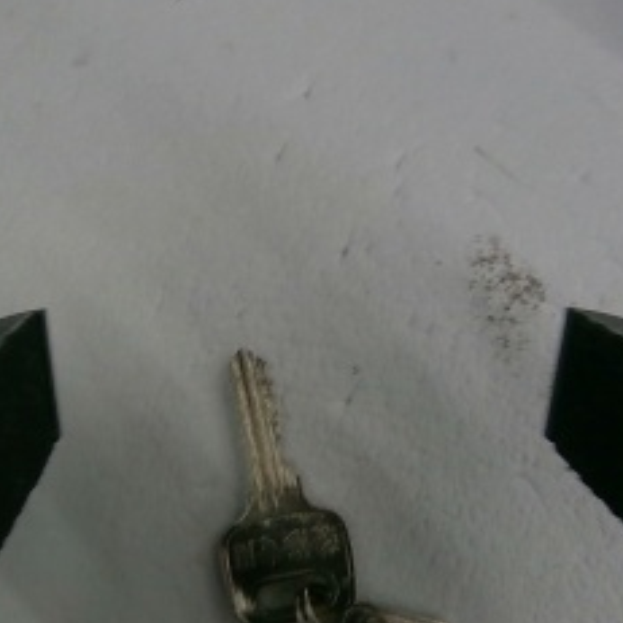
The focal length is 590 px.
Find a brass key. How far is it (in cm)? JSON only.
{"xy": [284, 548], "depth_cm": 10.7}
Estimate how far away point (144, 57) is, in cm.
14.6
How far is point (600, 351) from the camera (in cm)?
8.6
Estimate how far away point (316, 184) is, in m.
0.137
